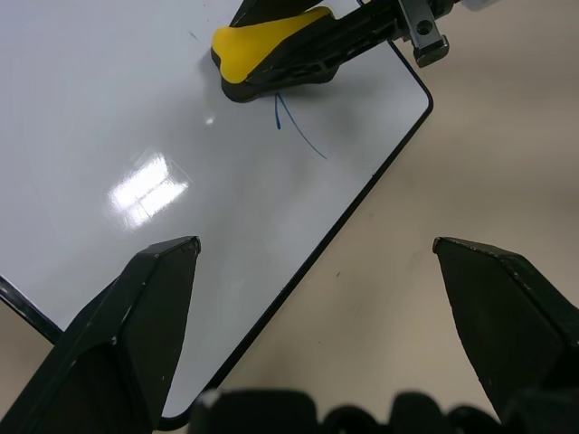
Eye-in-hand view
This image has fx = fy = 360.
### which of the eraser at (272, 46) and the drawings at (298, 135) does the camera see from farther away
drawings

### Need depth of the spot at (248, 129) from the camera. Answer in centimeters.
19.2

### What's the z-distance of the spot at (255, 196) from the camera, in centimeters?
18.4

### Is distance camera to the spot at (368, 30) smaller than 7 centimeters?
No

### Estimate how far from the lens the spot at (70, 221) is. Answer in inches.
5.4

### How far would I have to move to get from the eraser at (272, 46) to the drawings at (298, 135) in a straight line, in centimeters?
5.0

